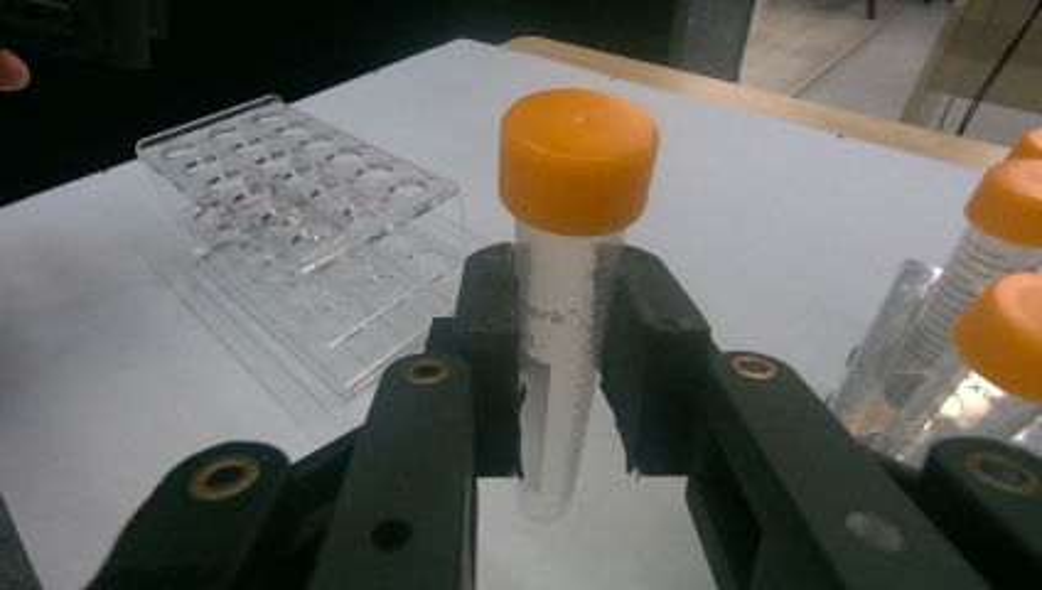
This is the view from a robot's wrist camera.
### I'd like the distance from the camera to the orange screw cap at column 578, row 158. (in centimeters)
6.4 centimeters.

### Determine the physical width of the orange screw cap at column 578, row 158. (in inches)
0.8 inches.

